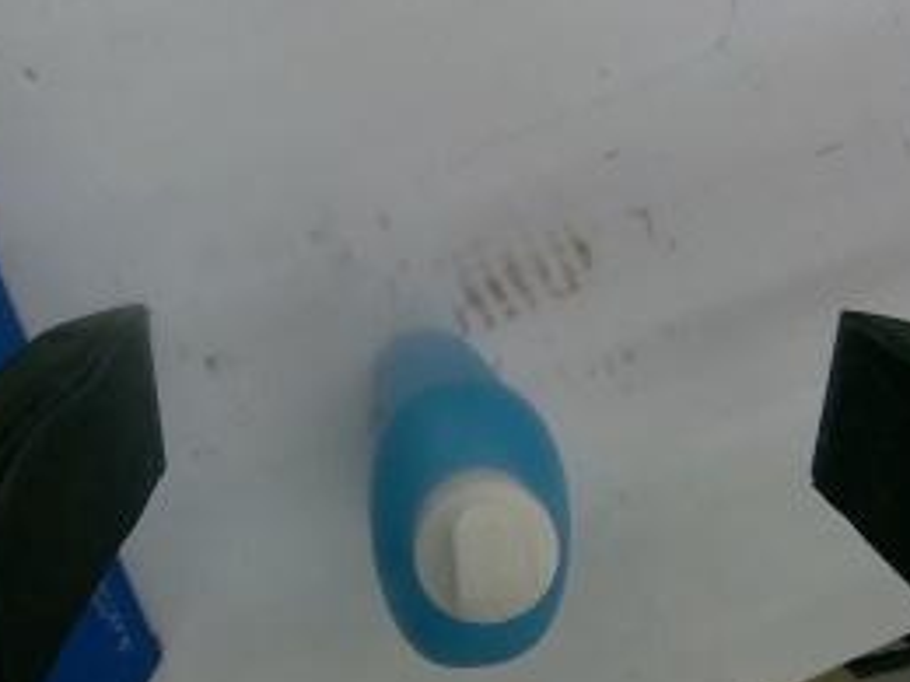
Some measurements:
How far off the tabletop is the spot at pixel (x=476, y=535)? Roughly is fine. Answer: 19 centimeters.
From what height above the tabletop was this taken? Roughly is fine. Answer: 36 centimeters.
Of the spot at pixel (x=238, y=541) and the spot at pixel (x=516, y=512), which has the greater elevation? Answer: The spot at pixel (x=516, y=512).
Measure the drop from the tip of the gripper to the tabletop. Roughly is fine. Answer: 24 centimeters.
